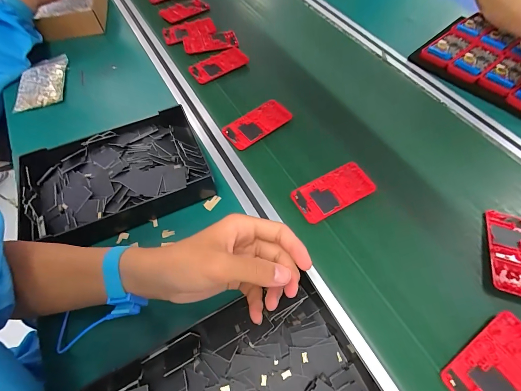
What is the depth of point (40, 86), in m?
0.565
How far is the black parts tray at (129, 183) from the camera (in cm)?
42.5
